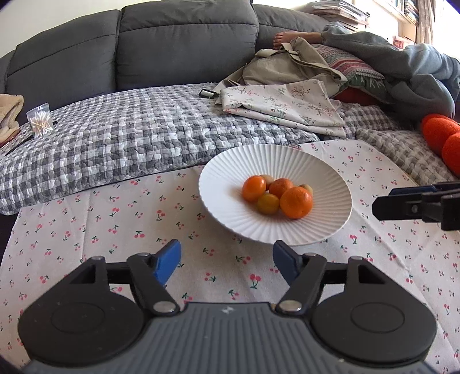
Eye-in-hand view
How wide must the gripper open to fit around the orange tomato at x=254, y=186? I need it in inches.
1.5 inches.

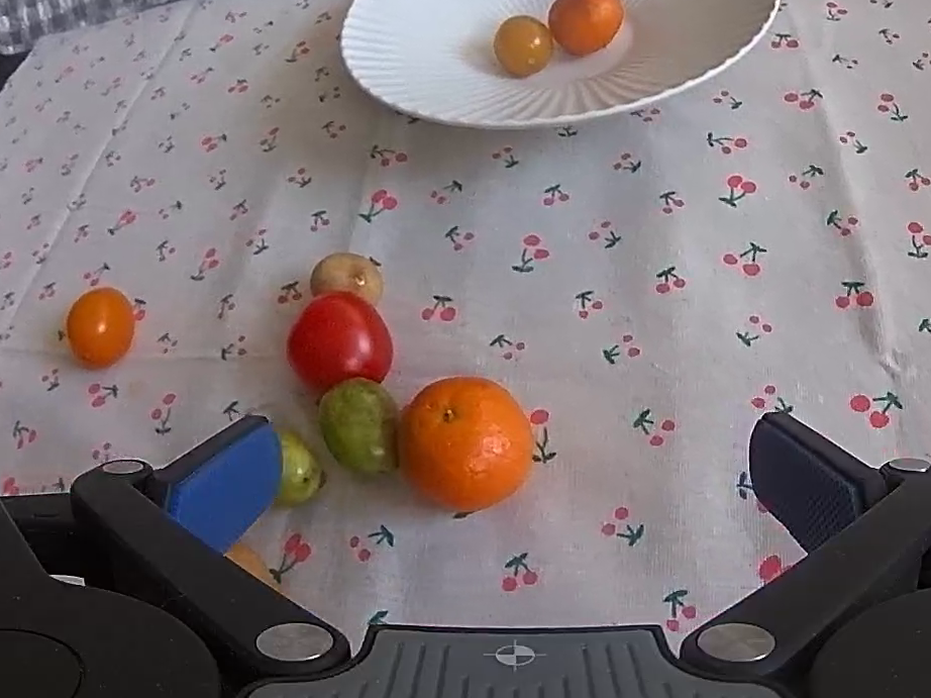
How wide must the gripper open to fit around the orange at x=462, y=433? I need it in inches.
1.6 inches.

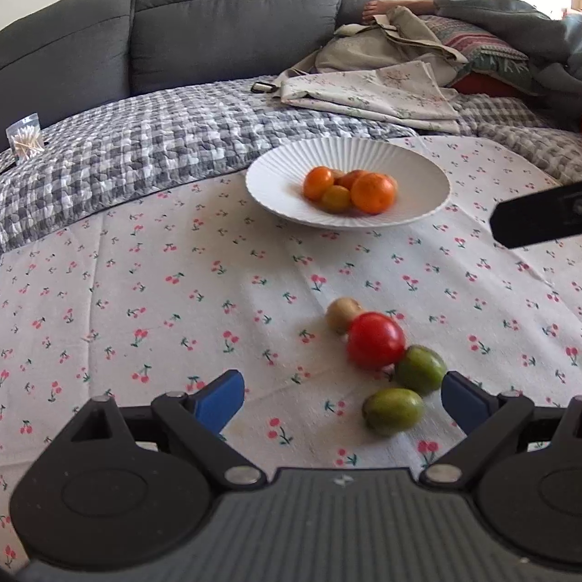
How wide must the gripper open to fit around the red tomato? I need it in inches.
1.4 inches.

